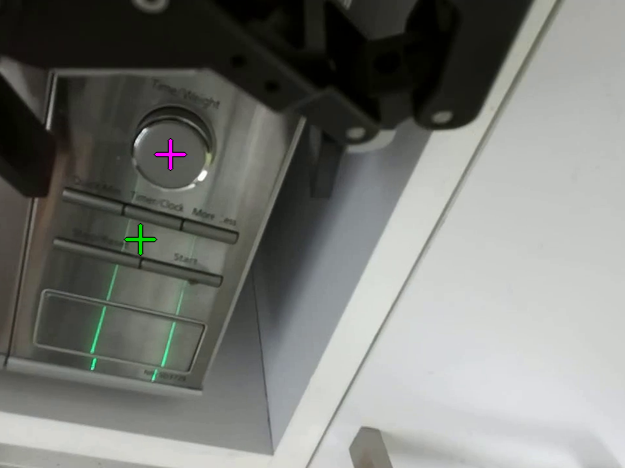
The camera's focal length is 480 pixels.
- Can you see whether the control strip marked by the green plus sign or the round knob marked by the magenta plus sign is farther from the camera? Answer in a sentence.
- Comparing the control strip marked by the green plus sign with the round knob marked by the magenta plus sign, the object at greater depth is the control strip.
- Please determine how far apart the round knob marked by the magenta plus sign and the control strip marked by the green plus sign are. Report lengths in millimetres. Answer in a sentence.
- The segment joining the round knob marked by the magenta plus sign and the control strip marked by the green plus sign has a length of 46 millimetres.
